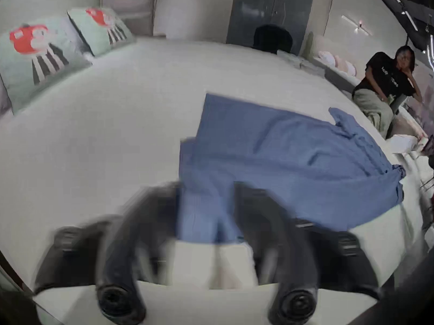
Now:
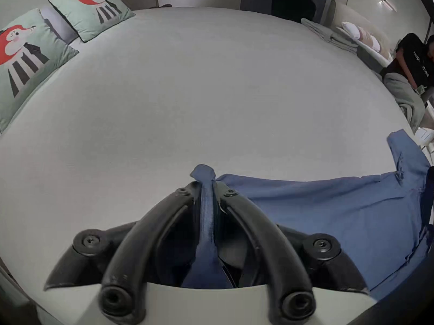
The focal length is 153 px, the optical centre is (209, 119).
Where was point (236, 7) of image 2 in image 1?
[223, 40]
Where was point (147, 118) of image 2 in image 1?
[161, 107]
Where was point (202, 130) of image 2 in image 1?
[197, 114]
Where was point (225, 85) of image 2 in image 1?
[211, 94]
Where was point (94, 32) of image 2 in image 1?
[104, 50]
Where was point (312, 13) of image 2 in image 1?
[289, 45]
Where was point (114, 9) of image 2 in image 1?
[121, 33]
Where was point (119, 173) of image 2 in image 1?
[143, 134]
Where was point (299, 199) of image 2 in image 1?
[259, 149]
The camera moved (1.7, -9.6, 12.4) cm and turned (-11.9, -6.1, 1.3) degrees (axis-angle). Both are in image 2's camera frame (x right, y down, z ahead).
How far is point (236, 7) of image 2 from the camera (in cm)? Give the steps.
Match in image 1: (223, 40)
Lens distortion: too large to triangulate
Estimated depth ~ 202.0 cm
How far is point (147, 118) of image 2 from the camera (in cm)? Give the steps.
Match in image 1: (161, 107)
Lens distortion: small
With the camera's turn undone = (161, 107) rotated by (11.9, 6.1, -1.3) degrees = (176, 76)
Shift in y = 76 - 118 = -42 px
Pixels from centre = 76 - 119 = -43 px
Depth = (focal length * move down - pixels from centre * move ahead) / shift = (153 * (-9.6) - (-43) * 12.4) / (-42) = (-1468.8 - (-533.2)) / (-42) = -935.6 / (-42) = 22.3 cm
